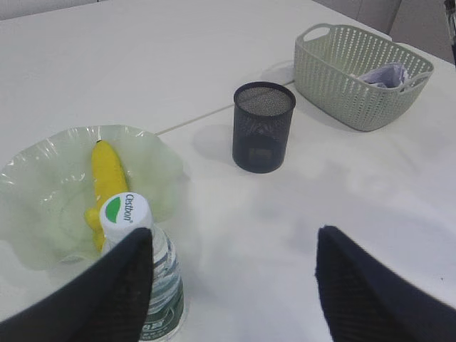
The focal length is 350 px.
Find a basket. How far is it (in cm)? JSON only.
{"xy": [343, 78], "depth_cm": 54.1}
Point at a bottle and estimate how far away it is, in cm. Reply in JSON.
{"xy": [167, 283], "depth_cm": 27.2}
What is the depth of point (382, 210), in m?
0.46
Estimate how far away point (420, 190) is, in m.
0.49
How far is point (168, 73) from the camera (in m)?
0.69
